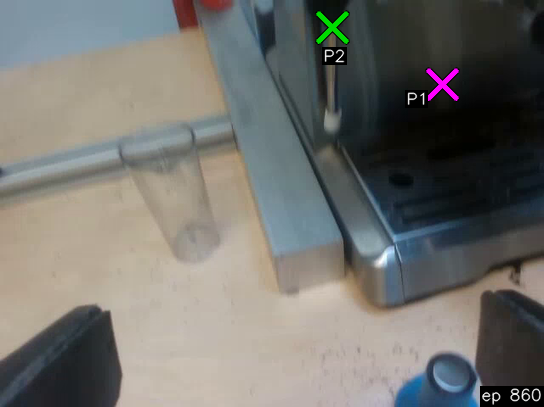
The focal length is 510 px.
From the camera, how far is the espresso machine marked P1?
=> 40.8 cm
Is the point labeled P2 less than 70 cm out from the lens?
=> yes
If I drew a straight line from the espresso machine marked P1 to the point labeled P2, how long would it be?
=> 11.9 cm
